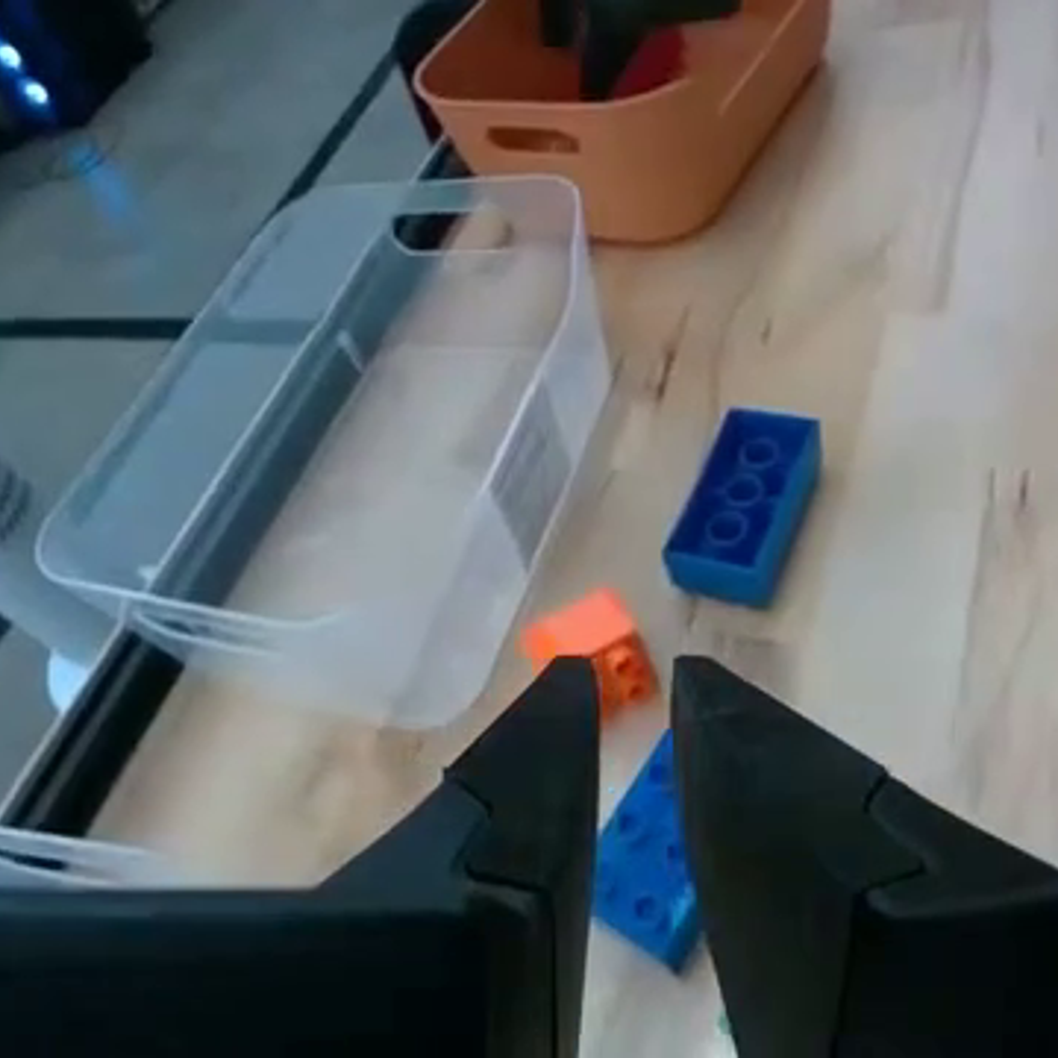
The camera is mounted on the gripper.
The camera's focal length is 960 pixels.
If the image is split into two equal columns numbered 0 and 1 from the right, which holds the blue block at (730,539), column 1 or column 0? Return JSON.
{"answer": "column 0"}
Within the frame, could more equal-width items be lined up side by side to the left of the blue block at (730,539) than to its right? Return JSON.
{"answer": "yes"}
